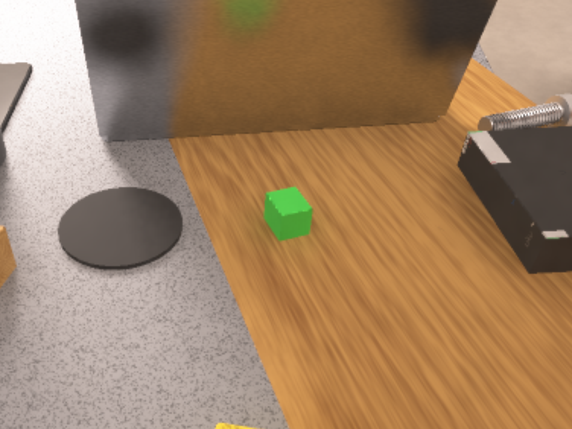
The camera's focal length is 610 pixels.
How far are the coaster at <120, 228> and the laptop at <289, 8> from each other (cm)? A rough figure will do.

Roughly 21 centimetres.

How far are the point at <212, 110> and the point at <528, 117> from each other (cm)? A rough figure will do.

Roughly 28 centimetres.

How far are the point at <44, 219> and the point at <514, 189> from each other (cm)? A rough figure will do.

Roughly 36 centimetres.

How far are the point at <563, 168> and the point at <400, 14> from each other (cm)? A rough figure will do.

Roughly 17 centimetres.

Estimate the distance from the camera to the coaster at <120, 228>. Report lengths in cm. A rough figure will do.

I'd say 47 centimetres.

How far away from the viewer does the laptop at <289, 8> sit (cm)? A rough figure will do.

Approximately 50 centimetres.

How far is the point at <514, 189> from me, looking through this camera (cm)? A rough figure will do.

Somewhere near 49 centimetres.

